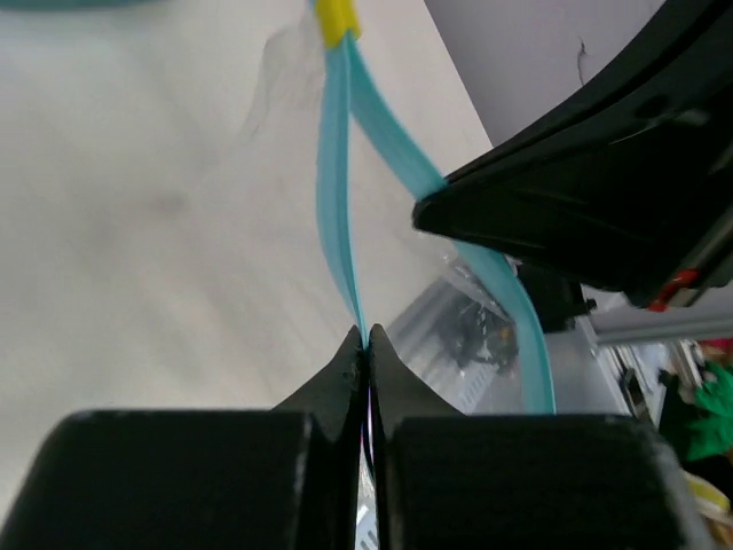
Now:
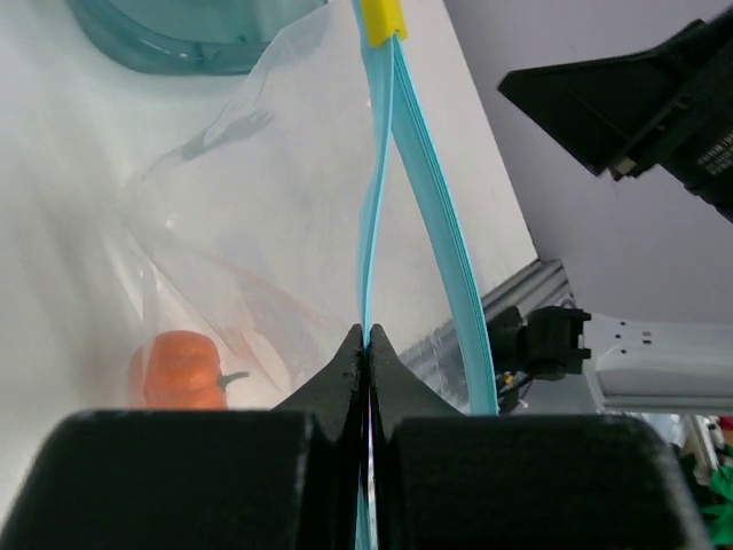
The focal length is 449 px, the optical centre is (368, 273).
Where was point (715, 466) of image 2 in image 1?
[698, 383]
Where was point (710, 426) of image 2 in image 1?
[691, 346]
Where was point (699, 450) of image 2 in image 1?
[682, 370]
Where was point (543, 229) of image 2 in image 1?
hidden
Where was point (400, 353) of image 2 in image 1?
[389, 323]
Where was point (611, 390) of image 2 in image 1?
[602, 326]
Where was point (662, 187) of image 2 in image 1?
hidden
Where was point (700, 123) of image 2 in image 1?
out of view
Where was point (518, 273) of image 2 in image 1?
hidden
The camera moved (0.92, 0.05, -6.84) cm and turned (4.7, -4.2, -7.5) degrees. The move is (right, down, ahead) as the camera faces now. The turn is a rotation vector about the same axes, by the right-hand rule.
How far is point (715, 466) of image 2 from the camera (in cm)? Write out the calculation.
In image 1: (698, 383)
Lens distortion: too large to triangulate
Depth ≈ 117.4 cm
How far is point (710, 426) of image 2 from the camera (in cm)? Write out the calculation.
In image 1: (691, 346)
Lens distortion: too large to triangulate
Depth ≈ 121.3 cm
